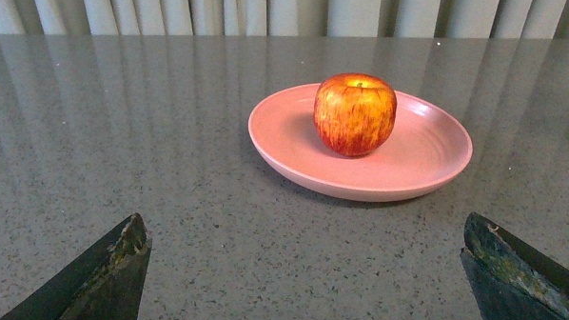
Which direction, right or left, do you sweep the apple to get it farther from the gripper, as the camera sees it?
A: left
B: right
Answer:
B
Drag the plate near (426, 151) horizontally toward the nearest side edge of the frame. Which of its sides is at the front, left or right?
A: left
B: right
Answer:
B
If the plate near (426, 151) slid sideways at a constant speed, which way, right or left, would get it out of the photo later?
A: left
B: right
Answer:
A
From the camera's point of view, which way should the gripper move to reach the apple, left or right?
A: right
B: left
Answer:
A
